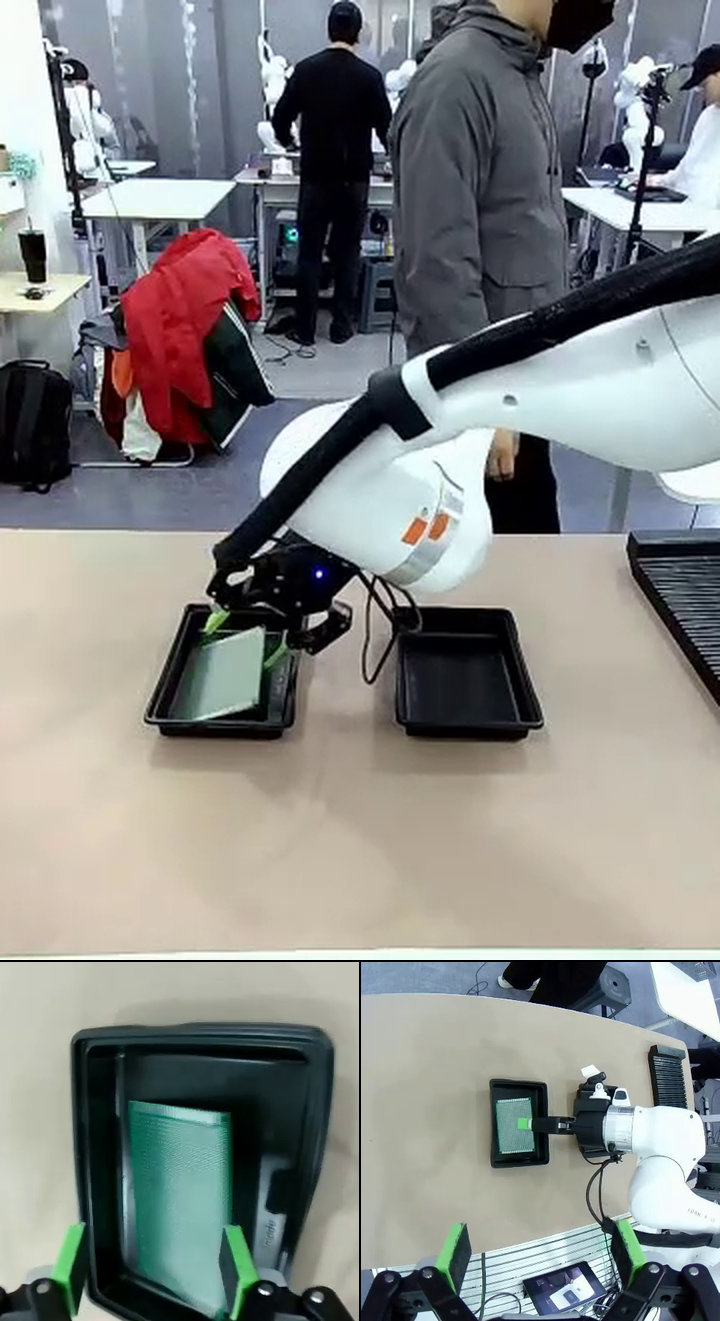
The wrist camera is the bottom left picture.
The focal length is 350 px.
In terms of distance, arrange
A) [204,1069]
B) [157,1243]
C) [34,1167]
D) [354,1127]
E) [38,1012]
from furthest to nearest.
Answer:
[34,1167] > [38,1012] > [157,1243] > [204,1069] > [354,1127]

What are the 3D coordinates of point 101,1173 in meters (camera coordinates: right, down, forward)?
(-0.049, 0.020, 0.214)

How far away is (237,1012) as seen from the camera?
0.17 metres

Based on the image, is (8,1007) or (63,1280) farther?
(8,1007)

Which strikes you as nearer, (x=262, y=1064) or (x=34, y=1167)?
(x=262, y=1064)

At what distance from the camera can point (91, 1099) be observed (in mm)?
198

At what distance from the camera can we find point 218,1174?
0.17 meters

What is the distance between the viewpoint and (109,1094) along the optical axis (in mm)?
208

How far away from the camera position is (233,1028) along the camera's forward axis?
13.9 centimetres

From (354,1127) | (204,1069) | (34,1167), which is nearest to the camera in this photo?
(354,1127)

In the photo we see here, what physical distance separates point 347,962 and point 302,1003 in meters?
0.03

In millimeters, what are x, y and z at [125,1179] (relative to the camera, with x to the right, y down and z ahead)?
(-36, 25, 228)

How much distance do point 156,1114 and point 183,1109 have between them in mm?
20

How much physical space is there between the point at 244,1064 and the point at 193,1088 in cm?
3.3

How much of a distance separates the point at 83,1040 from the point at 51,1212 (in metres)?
0.17

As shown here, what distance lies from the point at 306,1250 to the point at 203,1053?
0.12 metres

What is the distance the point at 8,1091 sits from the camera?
11.18 inches

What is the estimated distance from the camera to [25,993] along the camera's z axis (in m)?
0.25

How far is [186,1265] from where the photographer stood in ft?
0.67

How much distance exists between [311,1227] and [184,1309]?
107mm

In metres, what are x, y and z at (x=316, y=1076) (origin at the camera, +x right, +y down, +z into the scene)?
(0.053, -0.025, 0.126)

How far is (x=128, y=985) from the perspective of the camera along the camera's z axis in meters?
0.20
